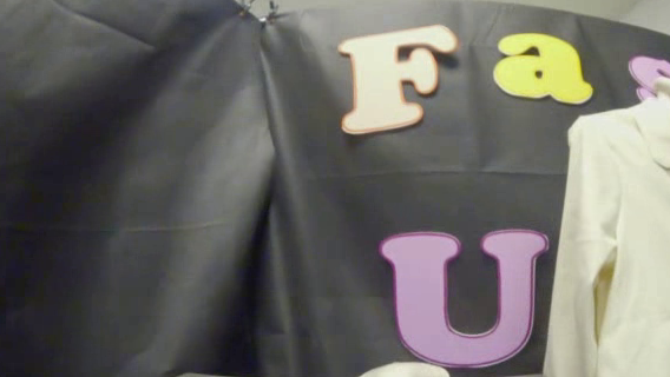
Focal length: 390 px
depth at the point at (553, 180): 27 inches
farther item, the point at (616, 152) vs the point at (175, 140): The point at (175, 140)
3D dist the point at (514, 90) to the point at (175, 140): 27 inches
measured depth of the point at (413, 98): 32 inches
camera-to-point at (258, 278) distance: 27 inches
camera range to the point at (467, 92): 31 inches
